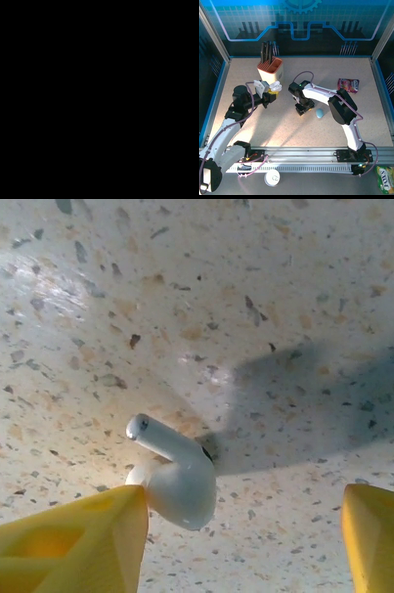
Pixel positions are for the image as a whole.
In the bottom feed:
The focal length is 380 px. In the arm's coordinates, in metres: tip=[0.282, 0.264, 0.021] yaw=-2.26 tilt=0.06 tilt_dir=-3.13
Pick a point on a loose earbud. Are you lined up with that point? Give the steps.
Loose earbud: at (174, 479)
Spot straight below the gripper: (242, 473)
Gap right in the image ≈ -0.015 m
Gap up in the image ≈ 0.011 m
Image right, in the arm's axes = (cos(yaw), sin(yaw)) = (cos(-2.26), sin(-2.26)) = (-0.636, -0.772)
Image up, in the arm's axes = (-sin(yaw), cos(yaw)) = (0.772, -0.636)
Move = gap right × image right + gap up × image up = -0.015 × (-0.636, -0.772) + 0.011 × (0.772, -0.636) = (0.018, 0.005) m
New position = tip + move = (0.282, 0.264) + (0.018, 0.005) = (0.300, 0.269) m
Distance to move = √(0.018² + 0.005²) = 0.019 m
Lined up (within 0.02 m)? 0.019 < 0.02, so yes
